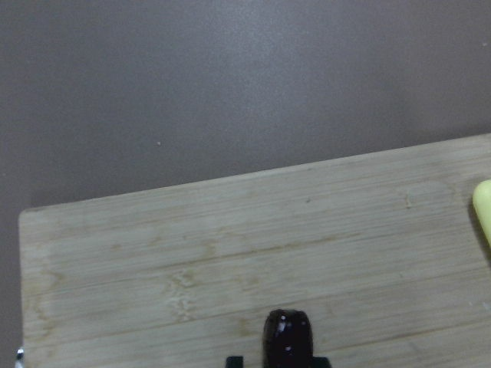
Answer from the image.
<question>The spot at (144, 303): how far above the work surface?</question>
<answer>1.7 cm</answer>
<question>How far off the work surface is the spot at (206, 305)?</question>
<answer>1.7 cm</answer>
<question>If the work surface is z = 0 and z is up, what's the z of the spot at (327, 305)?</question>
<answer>1.6 cm</answer>
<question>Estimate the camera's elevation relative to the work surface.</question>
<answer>18.6 cm</answer>
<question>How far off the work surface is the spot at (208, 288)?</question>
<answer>1.7 cm</answer>
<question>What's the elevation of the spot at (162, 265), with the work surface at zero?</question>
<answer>1.7 cm</answer>
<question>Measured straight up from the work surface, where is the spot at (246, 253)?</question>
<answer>1.7 cm</answer>
